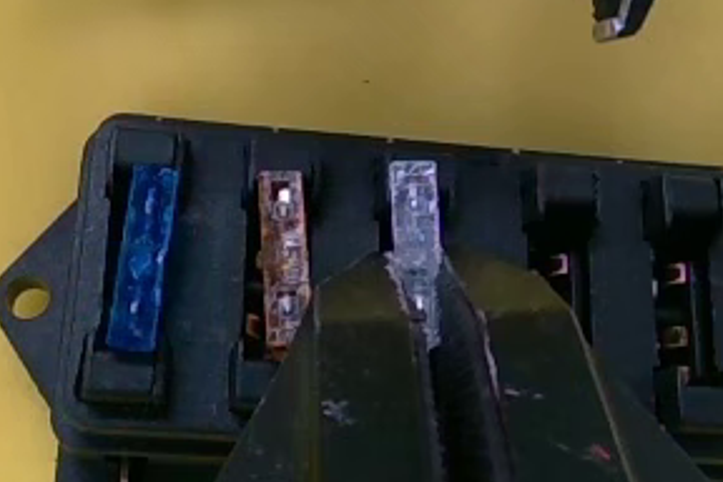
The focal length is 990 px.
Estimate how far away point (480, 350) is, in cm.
7.4
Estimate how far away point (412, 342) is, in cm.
7.5
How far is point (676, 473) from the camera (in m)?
0.07
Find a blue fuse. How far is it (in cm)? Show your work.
Pixel: (154, 199)
Opposite edges: (129, 349), (159, 168)
Apparent size = √((159 - 129)² + (349 - 168)²) = 183 px
True size ≈ 2.2 cm
Depth = focal length × true size / apparent size = 990 × 2.2 / 183 = 11.9 cm
